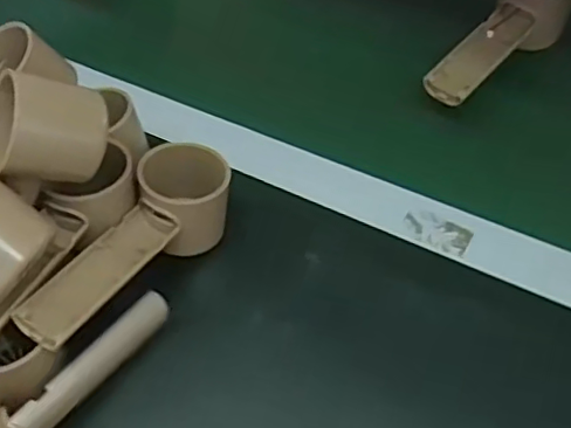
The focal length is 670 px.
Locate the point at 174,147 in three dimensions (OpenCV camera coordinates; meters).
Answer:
(-0.071, -0.043, 0.428)

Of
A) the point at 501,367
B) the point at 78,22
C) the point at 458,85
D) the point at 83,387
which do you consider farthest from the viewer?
the point at 78,22

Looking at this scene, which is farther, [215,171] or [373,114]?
[373,114]

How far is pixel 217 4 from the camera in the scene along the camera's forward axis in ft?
2.507

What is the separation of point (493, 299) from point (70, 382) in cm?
26.1

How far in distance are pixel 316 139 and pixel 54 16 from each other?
1.056ft

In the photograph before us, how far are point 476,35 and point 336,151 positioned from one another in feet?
0.911

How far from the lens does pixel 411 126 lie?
2.453 ft

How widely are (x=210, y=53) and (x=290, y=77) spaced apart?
0.098 metres

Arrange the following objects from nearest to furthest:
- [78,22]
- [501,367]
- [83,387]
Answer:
[83,387] < [501,367] < [78,22]

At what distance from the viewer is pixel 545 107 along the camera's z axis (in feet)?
2.275

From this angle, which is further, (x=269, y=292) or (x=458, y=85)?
(x=458, y=85)

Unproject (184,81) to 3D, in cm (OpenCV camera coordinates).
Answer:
(-11.7, -15.4, 77.0)

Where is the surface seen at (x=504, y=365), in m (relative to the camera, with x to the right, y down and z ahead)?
(0.134, 0.093, 0.416)

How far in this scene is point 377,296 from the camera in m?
0.440

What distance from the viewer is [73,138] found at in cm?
35.7

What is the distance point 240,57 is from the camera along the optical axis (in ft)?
2.549

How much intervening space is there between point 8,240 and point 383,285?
23.3cm

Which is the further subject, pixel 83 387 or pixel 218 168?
pixel 218 168

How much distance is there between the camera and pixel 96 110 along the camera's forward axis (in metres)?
0.364

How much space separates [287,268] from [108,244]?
11.7cm

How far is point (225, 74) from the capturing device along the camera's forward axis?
0.778 meters

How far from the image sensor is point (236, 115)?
0.794m
